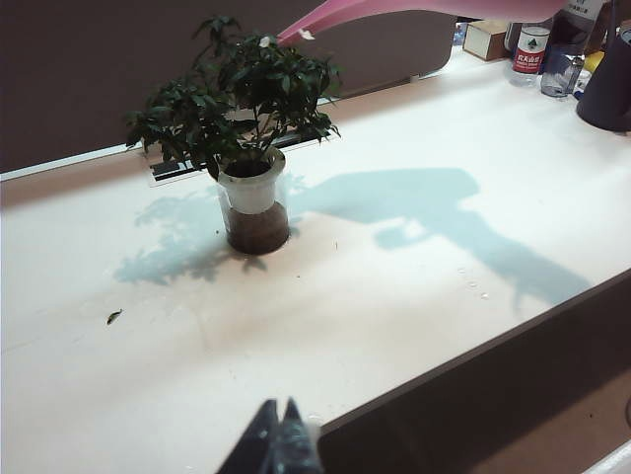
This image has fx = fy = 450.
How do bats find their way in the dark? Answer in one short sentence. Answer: Many bats make high-pitched sounds and listen for the echoes.
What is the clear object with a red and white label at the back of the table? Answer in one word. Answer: Bottle
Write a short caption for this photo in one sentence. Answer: A pink spout reaches over a small leafy potted plant on a white table.
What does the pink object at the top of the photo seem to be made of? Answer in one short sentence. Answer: It seems to be made of plastic.
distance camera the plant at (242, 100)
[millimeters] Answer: Measured from the camera, the plant at (242, 100) is 527 mm away.
